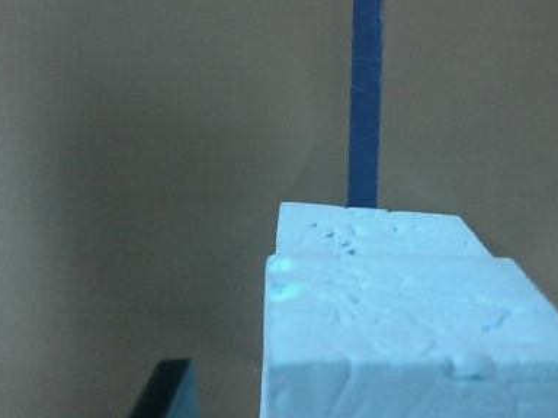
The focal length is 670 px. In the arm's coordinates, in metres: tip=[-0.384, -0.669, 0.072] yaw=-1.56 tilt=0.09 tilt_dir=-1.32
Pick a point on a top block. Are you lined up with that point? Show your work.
Top block: pixel (426, 359)
Spot straight below the gripper: (396, 371)
Offset right in the picture ≈ 0.001 m
Offset up in the picture ≈ 0.017 m
Picture right, in the arm's axes = (cos(yaw), sin(yaw)) = (cos(-1.56), sin(-1.56)) = (0.011, -1.000)
Picture up, in the arm's axes = (-sin(yaw), cos(yaw)) = (1.000, 0.011)
Move = offset right × picture right + offset up × picture up = 0.001 × (0.011, -1.000) + 0.017 × (1.000, 0.011) = (0.017, -0.001) m
New position = tip + move = (-0.384, -0.669) + (0.017, -0.001) = (-0.367, -0.670) m
Length of the move = √(0.017² + (-0.001)²) = 0.017 m
Lined up (within 0.02 m)? 0.017 < 0.02, so yes
